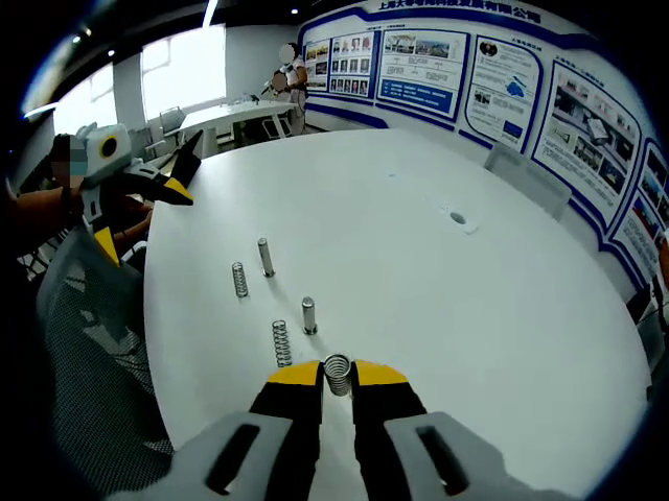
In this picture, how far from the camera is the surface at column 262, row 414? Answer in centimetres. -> 5.6 cm, roughly.
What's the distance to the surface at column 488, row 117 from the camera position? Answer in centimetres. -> Looks like 135.1 cm.
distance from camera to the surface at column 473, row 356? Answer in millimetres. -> Roughly 218 mm.
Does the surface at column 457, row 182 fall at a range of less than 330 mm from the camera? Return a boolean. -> false
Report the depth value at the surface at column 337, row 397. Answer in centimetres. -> It's 18.8 cm away.
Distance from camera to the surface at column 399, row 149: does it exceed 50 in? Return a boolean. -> false
